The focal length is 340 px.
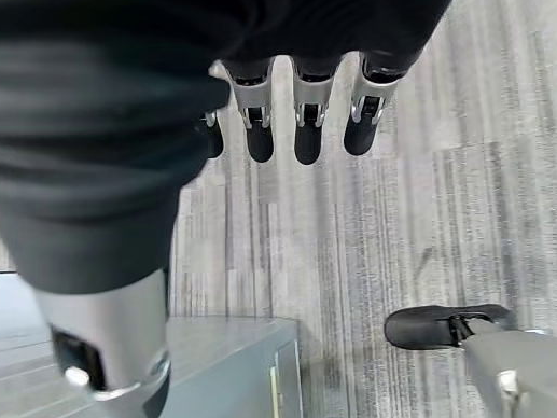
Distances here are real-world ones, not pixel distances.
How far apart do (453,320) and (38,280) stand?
547mm

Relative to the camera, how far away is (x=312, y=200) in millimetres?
634

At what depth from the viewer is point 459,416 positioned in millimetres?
498

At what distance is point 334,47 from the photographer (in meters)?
0.09

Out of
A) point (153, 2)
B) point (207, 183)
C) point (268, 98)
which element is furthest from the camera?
point (207, 183)

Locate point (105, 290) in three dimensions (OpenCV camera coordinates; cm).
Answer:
(-3.1, 1.4, 5.9)

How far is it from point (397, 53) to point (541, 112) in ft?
1.95

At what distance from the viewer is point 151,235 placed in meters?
0.06

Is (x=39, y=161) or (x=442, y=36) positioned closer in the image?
(x=39, y=161)

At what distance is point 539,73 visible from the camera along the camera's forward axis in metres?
0.56

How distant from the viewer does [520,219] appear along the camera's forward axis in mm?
527

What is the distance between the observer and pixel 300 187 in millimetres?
647

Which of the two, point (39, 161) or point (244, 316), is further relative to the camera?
point (244, 316)

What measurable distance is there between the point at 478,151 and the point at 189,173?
24.03 inches

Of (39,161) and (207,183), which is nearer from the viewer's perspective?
(39,161)

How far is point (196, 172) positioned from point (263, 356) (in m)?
0.43

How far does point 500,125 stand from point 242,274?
0.51m

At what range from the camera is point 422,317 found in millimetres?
511

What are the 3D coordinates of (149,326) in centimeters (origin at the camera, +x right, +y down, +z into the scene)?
(-2.7, 2.4, 6.9)

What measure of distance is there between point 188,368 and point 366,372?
346 mm

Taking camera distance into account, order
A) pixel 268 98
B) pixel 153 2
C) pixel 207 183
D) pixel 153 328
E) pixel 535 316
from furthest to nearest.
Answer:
pixel 207 183 > pixel 535 316 > pixel 268 98 > pixel 153 328 > pixel 153 2

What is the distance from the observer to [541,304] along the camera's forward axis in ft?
1.63

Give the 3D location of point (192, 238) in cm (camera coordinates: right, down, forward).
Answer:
(-18.2, 6.3, 71.3)
